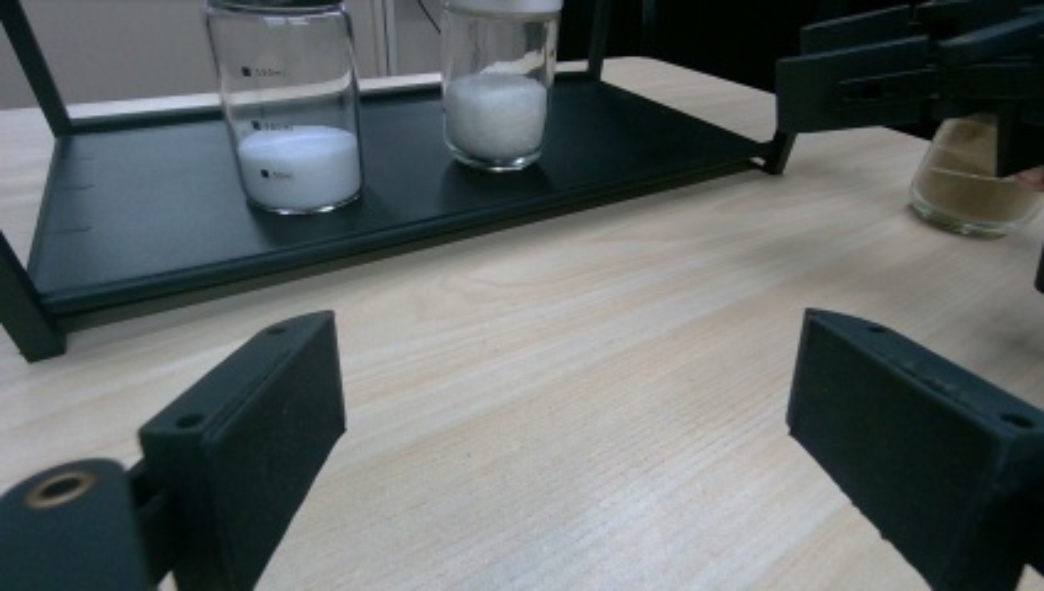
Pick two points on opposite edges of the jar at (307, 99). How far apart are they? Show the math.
Physical size ~ 5.4 cm
Opposite edges: (225, 111), (357, 93)
Size in the image = sqrt((357 - 225)**2 + (111 - 93)**2) = 133 px
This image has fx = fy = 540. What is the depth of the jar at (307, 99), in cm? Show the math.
Depth = focal length * physical size / size in the image = 540 * 5.4 / 133 = 21.9 cm
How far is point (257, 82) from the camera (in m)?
0.21
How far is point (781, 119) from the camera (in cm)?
17.3
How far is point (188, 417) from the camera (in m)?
0.06
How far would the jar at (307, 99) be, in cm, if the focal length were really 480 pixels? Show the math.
Depth = focal length * physical size / size in the image = 480 * 5.4 / 133 = 19.5 cm
